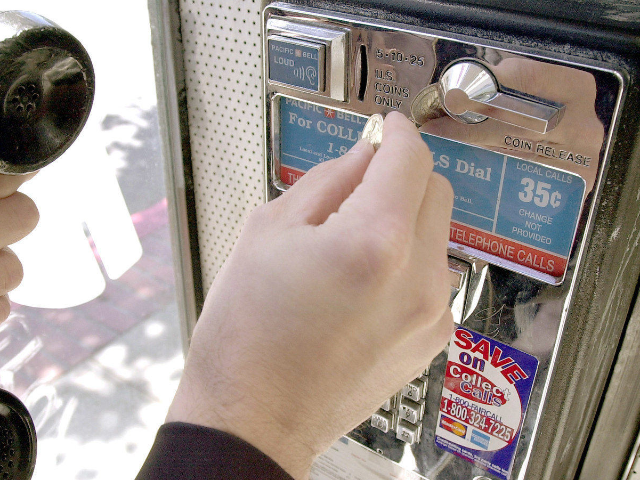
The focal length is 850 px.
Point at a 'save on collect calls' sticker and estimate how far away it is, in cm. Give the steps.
Pixel: (484, 400)
Edge pixels: (481, 467), (486, 338)
Size in the image = sqrt((486 - 481)^2 + (467 - 338)^2) = 129 px
Real size: about 6.5 cm
Depth = focal length * real size / size in the image = 850 * 6.5 / 129 = 42.8 cm
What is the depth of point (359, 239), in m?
0.315
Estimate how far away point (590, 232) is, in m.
0.360
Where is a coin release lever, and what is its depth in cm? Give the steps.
Pixel: (493, 100)
Edge pixels: (438, 82), (559, 121)
Size in the image = sqrt((559 - 438)^2 + (121 - 82)^2) = 127 px
Real size: about 5.3 cm
Depth = focal length * real size / size in the image = 850 * 5.3 / 127 = 35.5 cm
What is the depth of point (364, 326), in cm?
32.5
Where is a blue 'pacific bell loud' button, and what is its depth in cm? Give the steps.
Pixel: (296, 63)
Edge pixels: (267, 45), (322, 79)
Size in the image = sqrt((322 - 267)^2 + (79 - 45)^2) = 65 px
Real size: about 3.1 cm
Depth = focal length * real size / size in the image = 850 * 3.1 / 65 = 40.5 cm
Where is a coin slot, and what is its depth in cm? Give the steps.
Pixel: (363, 71)
Edge pixels: (363, 43), (363, 100)
Size in the image = 100 - 43 = 57 px
Real size: about 2.6 cm
Depth = focal length * real size / size in the image = 850 * 2.6 / 57 = 38.8 cm
